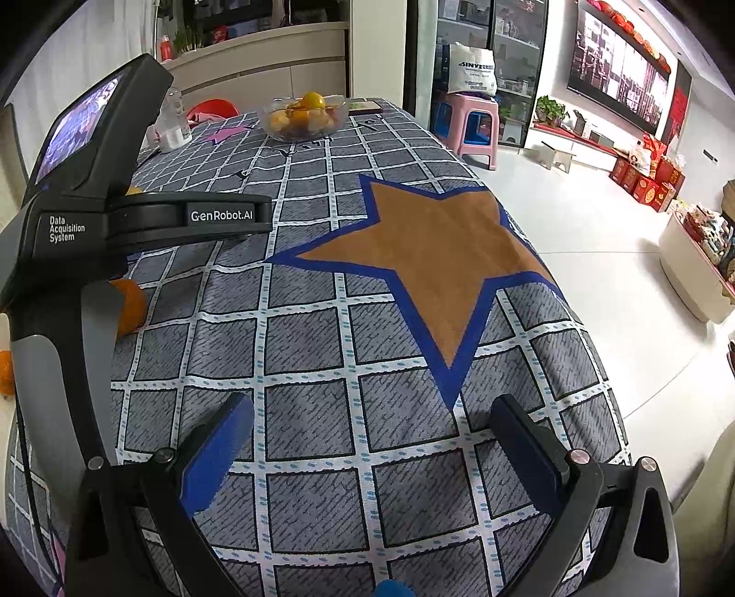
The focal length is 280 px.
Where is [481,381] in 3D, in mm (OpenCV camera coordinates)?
(49, 30, 116)

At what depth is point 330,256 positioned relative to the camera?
0.17 meters

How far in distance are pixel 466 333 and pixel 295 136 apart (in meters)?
0.32

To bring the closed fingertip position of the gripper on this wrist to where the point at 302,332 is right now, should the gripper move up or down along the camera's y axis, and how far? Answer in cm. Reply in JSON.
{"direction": "up", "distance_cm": 2.7}

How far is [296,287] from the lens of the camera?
0.15m

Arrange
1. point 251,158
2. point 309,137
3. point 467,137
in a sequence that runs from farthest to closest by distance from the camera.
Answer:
point 467,137 → point 309,137 → point 251,158

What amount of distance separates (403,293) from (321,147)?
0.786ft

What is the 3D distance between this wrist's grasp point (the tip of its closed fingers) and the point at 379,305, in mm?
44

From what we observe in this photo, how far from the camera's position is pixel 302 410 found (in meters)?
0.11

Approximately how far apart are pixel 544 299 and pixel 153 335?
225 millimetres

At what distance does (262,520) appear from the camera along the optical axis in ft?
0.27

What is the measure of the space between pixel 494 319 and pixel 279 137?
1.091 ft

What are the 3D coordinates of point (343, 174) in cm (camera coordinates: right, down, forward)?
(-2.5, -12.8, 23.7)

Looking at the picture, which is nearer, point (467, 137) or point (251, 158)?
point (251, 158)

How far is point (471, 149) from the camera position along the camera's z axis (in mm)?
1413

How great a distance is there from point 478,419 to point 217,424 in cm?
9.9

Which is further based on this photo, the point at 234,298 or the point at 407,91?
the point at 407,91

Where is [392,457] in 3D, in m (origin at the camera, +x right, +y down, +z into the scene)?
(0.008, 0.055, 0.100)

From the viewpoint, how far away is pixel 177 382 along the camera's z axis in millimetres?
115

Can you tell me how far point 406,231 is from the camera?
0.18m

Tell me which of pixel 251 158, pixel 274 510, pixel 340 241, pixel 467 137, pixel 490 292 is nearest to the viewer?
pixel 274 510

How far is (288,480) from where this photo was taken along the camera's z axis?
0.309ft

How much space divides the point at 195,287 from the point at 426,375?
5.63 inches

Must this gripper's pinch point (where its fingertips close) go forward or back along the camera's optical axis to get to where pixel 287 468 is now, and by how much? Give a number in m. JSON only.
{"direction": "back", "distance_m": 0.032}

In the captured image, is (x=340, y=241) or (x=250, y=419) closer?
(x=250, y=419)

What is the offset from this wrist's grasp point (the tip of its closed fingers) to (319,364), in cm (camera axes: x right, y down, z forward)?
(-2.4, -1.4, -0.4)

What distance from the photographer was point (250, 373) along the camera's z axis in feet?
0.40
